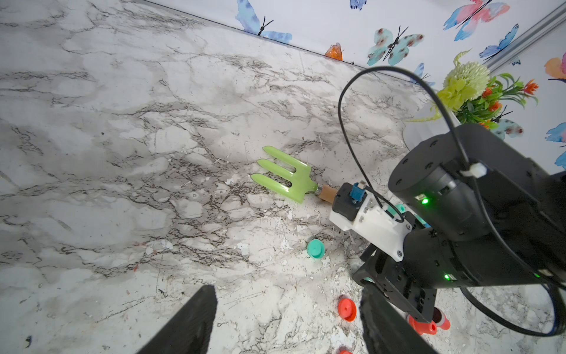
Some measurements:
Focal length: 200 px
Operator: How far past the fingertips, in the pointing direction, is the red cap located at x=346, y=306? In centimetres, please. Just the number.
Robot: 11.5
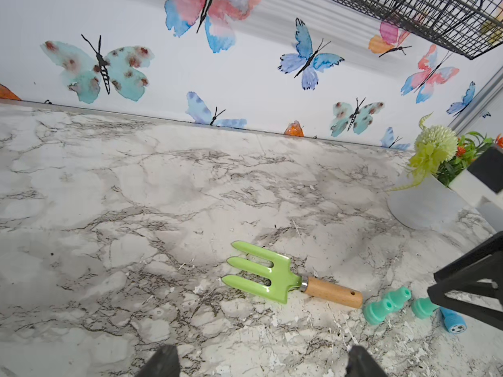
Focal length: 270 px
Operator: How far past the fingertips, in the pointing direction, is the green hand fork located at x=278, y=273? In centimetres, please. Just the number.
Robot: 22.7
